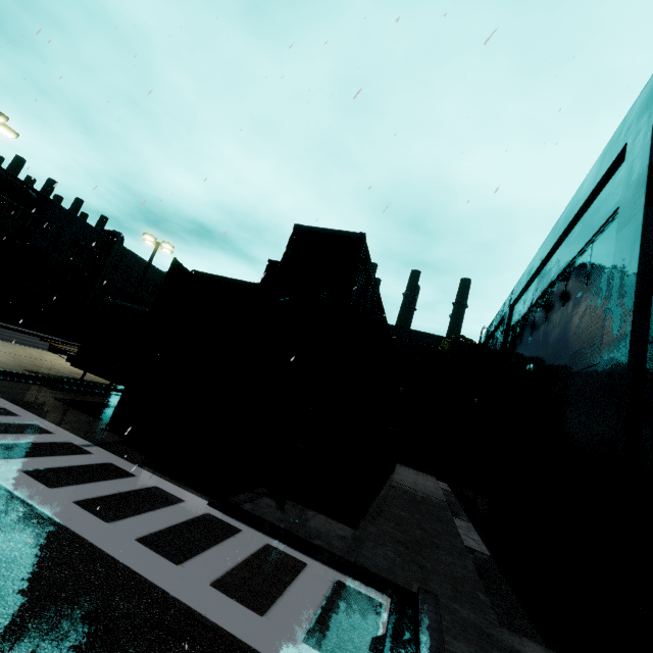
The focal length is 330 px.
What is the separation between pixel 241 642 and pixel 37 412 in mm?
9495

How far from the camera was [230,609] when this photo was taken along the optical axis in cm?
409

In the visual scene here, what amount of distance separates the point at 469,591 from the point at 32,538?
731cm

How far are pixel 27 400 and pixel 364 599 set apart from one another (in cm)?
1150

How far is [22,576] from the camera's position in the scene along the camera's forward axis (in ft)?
11.6

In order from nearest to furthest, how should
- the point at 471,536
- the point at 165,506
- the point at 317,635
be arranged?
the point at 317,635 → the point at 165,506 → the point at 471,536

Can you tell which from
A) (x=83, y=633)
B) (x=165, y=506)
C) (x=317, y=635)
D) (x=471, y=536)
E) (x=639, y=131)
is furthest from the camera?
(x=471, y=536)

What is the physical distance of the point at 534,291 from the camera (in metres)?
13.2

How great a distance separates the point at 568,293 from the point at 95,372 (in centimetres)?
1566

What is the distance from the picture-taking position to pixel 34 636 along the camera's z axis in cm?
295

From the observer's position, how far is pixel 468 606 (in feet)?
18.7

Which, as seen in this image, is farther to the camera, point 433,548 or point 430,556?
point 433,548

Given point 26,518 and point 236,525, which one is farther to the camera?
point 236,525

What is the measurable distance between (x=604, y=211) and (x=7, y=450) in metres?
14.3

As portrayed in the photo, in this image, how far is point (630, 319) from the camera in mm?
5426

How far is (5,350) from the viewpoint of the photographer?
1717 centimetres

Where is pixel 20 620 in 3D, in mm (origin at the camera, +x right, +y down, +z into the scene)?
(-2854, 2749, 3049)

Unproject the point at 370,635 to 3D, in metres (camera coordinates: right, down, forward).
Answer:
(0.61, 4.24, 4.48)

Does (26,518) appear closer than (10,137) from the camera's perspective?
Yes

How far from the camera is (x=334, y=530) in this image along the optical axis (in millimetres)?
7188

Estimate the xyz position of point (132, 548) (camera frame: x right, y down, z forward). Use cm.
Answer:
(-277, 316, 466)

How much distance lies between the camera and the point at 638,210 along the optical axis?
19.8ft

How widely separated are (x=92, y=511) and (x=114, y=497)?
2.39ft
